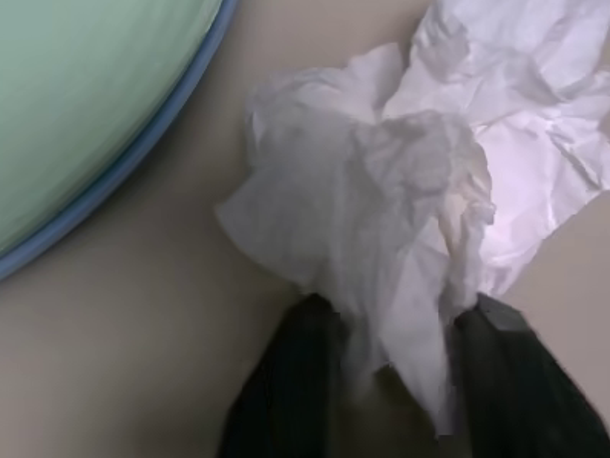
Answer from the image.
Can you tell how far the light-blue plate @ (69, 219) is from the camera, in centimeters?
Approximately 10.9 cm.
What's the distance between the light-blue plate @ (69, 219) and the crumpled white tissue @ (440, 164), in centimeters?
Approximately 6.5 cm.
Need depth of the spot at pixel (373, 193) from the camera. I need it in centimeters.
Approximately 9.2 cm.
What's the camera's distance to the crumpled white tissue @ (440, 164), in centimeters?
Approximately 8.9 cm.
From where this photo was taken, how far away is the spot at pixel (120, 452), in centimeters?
Approximately 11.4 cm.
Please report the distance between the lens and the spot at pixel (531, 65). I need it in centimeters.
Approximately 10.4 cm.
